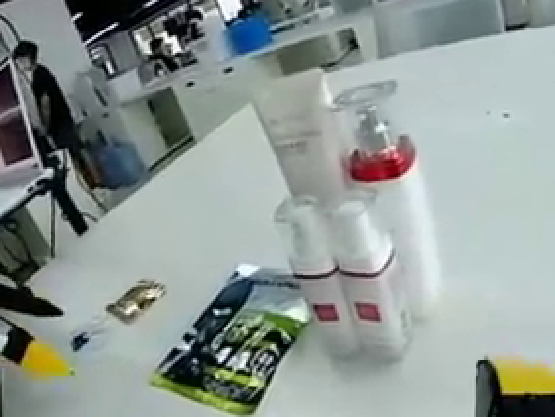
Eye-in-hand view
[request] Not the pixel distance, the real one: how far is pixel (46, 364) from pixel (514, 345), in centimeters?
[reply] 36.5 centimeters
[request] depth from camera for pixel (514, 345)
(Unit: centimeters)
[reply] 22.5 centimeters
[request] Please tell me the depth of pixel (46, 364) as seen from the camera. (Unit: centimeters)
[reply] 30.4 centimeters
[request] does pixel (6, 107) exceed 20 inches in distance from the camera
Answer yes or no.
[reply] yes
